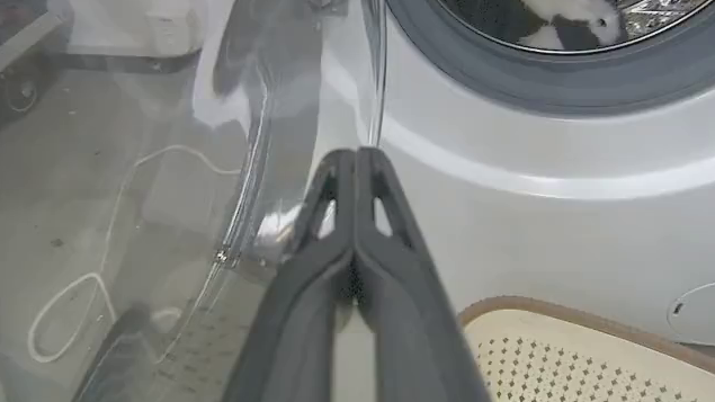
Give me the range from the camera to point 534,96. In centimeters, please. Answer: I'd say 46.5 cm.
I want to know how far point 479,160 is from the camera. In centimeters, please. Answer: Roughly 51.7 cm from the viewpoint.
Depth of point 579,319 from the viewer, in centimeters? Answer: I'd estimate 51.6 cm.
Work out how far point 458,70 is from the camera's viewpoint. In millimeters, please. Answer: That's 462 mm.
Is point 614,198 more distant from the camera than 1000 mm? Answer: no
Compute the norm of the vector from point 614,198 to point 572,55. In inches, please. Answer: Around 5.3 in.
